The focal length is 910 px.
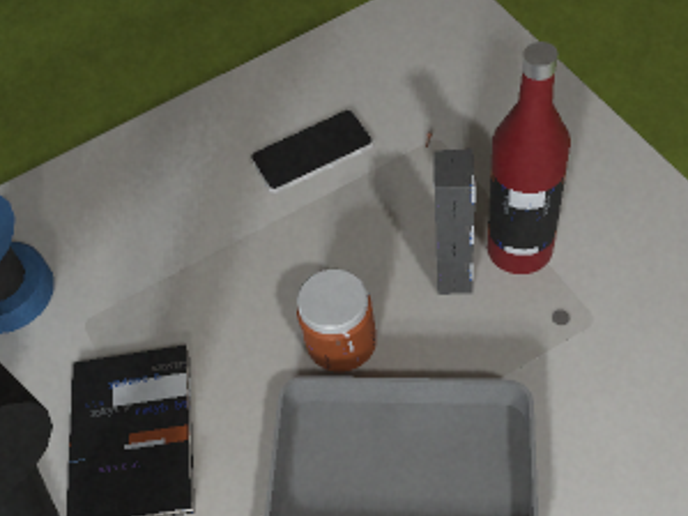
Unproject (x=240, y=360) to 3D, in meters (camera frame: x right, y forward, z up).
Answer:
(-0.117, 1.022, -0.116)

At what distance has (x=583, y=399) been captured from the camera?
0.953 m

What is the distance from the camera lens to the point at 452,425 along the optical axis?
3.112 ft

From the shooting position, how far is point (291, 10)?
251.4 cm

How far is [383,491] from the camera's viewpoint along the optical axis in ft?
3.004

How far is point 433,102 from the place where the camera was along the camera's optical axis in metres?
1.207

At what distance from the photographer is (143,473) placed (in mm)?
941

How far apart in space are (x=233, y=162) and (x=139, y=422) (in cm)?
37.7

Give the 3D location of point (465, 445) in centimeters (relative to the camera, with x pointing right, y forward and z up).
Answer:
(12.6, 93.4, -19.4)

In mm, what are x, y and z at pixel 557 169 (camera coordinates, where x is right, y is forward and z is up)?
(210, 904, 86)

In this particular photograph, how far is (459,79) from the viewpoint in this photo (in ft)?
4.020

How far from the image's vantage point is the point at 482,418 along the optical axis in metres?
0.950

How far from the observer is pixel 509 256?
1023mm
